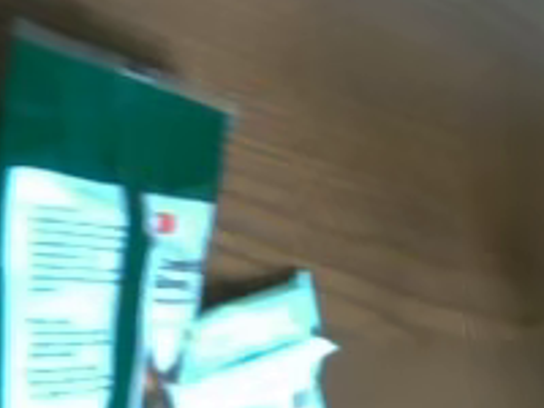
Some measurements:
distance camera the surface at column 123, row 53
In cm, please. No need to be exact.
About 39 centimeters.
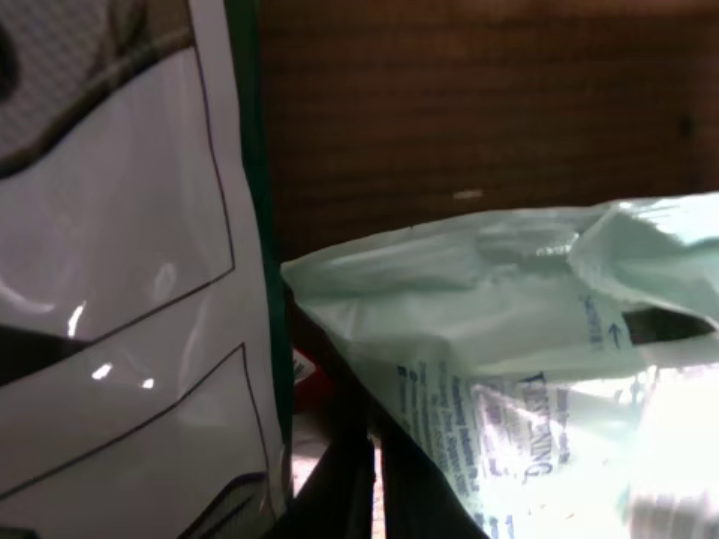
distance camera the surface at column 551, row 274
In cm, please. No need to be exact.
About 9 centimeters.
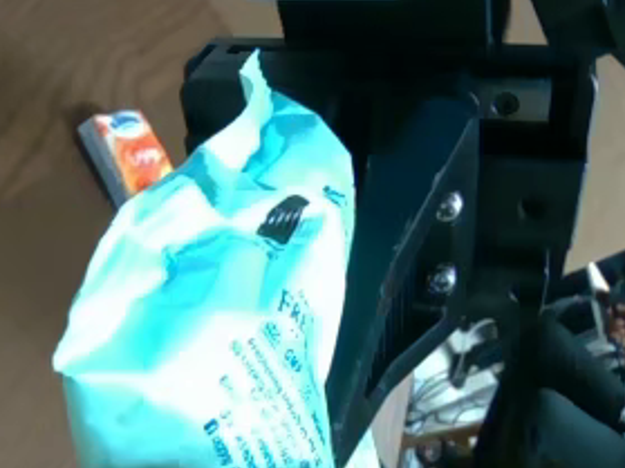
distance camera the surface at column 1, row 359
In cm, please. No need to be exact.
About 41 centimeters.
